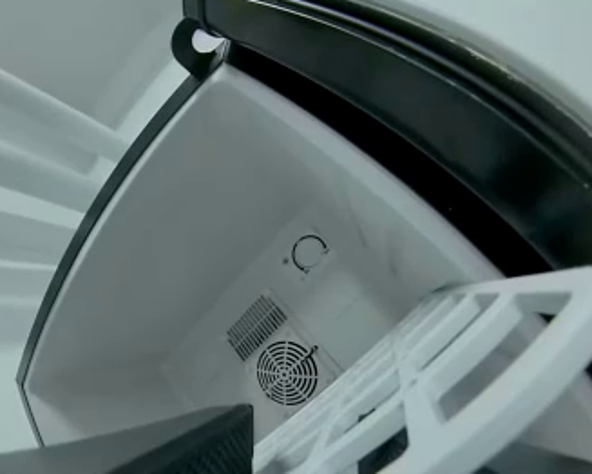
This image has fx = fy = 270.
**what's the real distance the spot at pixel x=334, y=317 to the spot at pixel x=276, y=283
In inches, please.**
About 3.4 inches, straight-line.

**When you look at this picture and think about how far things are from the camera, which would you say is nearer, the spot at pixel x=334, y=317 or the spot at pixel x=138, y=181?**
That would be the spot at pixel x=138, y=181.

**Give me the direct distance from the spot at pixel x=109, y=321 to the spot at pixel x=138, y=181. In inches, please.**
approx 6.1 inches

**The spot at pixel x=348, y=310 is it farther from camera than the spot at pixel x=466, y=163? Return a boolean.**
true

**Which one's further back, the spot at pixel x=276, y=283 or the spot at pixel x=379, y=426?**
The spot at pixel x=276, y=283 is the farther one.

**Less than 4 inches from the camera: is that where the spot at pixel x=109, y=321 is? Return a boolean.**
false

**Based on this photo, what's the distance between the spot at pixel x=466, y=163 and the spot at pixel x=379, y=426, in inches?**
It comes to 3.2 inches.

